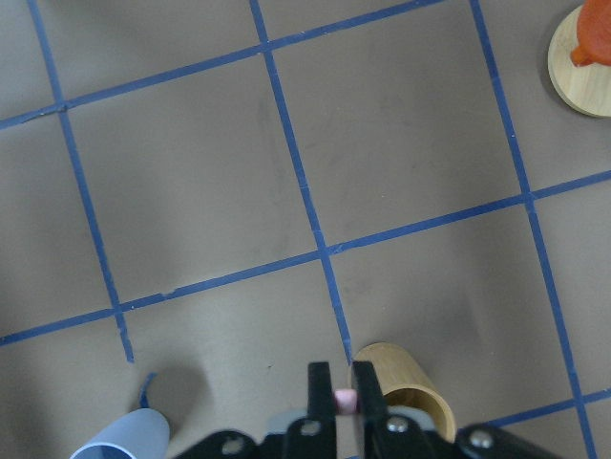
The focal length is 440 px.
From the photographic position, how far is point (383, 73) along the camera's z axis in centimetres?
49.5

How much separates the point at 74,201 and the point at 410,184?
38.3cm

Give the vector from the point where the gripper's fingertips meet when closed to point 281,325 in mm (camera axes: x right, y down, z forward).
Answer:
(-45, 53, 345)

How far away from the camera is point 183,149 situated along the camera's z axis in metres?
0.501

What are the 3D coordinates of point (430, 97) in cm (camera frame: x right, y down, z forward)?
(13.3, -14.5, 49.5)

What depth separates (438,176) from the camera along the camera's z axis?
497mm

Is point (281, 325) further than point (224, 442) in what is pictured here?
Yes

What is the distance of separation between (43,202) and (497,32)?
550mm

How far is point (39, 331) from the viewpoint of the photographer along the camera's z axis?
0.511 m

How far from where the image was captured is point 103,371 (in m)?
0.511

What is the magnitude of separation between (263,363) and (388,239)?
0.202m

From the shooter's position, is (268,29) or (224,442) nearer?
(224,442)

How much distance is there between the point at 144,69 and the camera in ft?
1.639

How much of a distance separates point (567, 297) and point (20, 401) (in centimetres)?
64.3

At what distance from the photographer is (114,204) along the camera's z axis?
1.656ft

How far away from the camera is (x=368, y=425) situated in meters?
0.120

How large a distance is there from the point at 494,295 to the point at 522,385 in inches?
4.30

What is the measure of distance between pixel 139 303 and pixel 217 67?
283mm

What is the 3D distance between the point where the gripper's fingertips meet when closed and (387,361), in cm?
29.4

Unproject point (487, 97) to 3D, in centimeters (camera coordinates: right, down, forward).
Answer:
(19.7, -14.5, 49.3)

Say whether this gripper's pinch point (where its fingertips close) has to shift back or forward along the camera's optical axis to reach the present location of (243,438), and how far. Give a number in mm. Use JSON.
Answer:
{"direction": "back", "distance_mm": 53}

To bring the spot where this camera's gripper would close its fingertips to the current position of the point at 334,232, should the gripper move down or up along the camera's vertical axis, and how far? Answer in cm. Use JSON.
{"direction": "up", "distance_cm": 5.3}

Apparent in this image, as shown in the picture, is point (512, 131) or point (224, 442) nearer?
point (224, 442)

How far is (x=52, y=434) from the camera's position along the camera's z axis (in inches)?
20.24

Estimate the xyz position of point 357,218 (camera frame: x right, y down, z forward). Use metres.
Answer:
(0.053, -0.009, 0.500)
